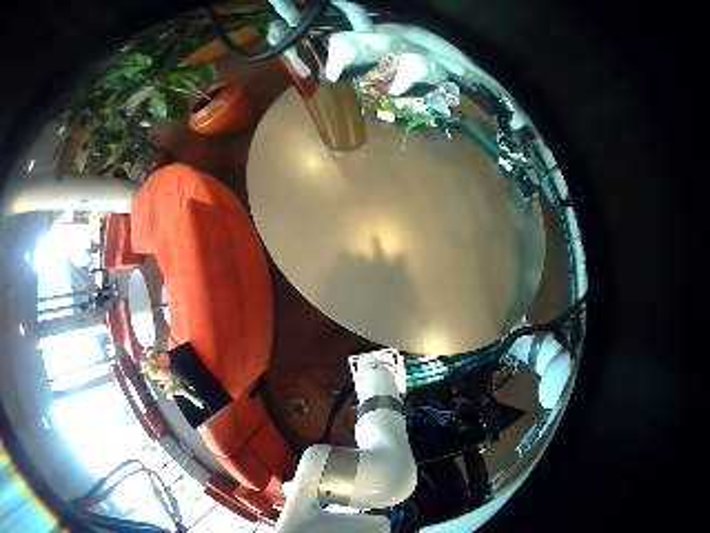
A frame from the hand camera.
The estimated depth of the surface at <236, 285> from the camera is 80.6 cm.
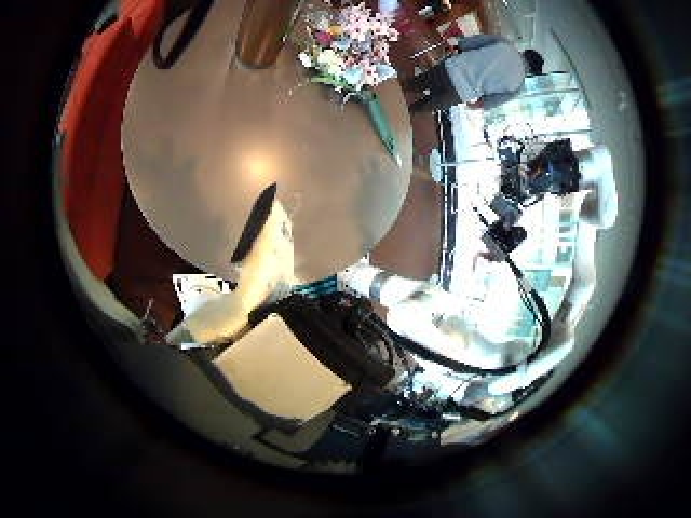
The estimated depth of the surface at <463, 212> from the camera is 251.0 cm.
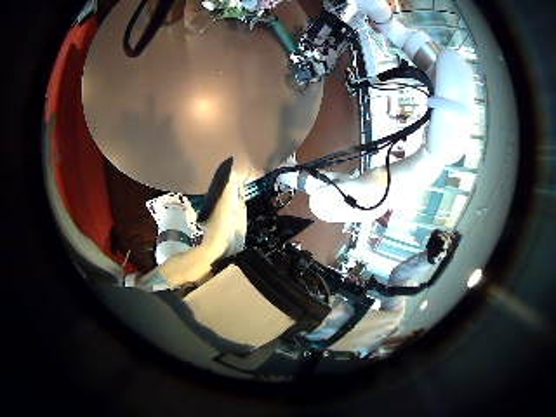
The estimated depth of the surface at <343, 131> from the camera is 220.4 cm.
